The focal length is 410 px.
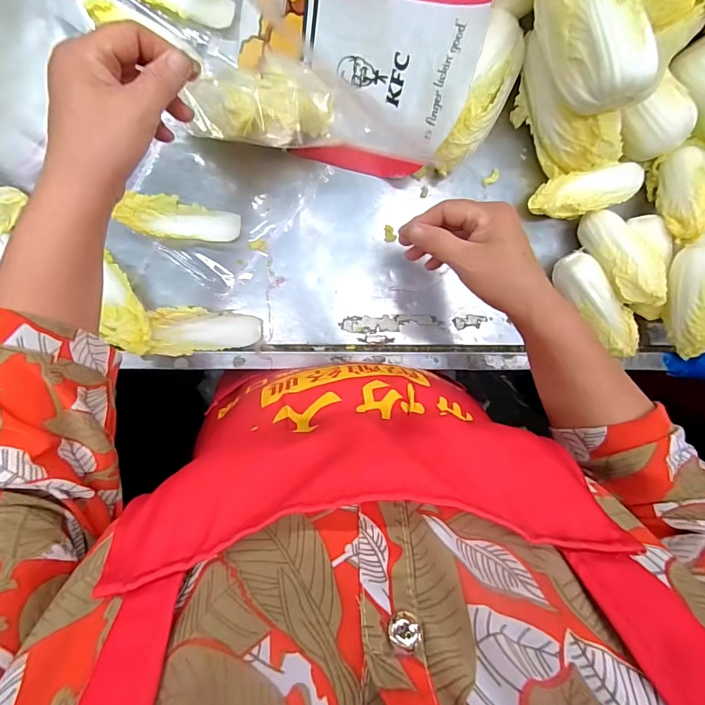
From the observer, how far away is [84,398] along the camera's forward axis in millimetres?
264

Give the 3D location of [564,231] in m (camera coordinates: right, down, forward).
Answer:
(0.243, -0.142, 0.482)

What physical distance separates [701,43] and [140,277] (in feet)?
2.105

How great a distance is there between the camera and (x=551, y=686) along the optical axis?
15.2cm

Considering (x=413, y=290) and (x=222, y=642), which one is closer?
(x=222, y=642)

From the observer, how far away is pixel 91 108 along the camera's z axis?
0.229 metres

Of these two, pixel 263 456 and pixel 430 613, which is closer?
pixel 430 613

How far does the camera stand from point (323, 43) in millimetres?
419

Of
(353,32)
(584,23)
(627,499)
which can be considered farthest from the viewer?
(353,32)

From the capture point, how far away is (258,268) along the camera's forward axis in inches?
17.75

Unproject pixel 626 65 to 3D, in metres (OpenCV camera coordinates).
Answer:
(0.229, -0.242, 0.344)

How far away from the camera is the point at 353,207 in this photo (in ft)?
1.494

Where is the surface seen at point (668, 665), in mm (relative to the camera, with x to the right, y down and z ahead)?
(107, 106, 153)

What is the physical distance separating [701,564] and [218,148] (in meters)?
0.525

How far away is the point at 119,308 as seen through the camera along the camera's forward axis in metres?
0.431

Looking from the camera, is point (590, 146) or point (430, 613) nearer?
point (430, 613)

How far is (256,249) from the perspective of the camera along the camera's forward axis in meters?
0.449

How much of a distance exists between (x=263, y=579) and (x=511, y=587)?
0.102m

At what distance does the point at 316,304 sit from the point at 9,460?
0.301 m

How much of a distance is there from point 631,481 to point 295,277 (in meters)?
0.346

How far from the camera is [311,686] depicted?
0.494 ft

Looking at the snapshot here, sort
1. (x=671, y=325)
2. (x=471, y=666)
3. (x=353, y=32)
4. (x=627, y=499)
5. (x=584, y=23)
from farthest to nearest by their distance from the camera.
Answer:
(x=671, y=325) → (x=353, y=32) → (x=584, y=23) → (x=627, y=499) → (x=471, y=666)

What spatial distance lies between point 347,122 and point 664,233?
0.358m
